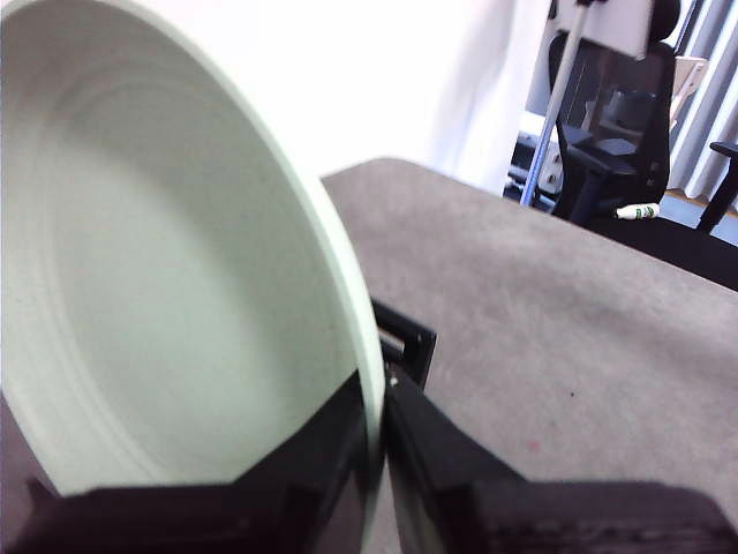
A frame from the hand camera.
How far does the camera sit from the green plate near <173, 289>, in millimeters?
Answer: The camera is separated from the green plate near <173, 289> by 173 mm.
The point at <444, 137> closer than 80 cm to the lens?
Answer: No.
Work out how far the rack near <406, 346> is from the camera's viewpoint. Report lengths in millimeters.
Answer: The range from the camera to the rack near <406, 346> is 483 mm.
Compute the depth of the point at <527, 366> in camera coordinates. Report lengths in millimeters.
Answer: The point at <527, 366> sits 572 mm from the camera.
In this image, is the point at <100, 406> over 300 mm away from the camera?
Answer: No.
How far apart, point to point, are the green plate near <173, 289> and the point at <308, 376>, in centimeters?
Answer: The vector from the green plate near <173, 289> to the point at <308, 376> has a length of 5.6 cm.
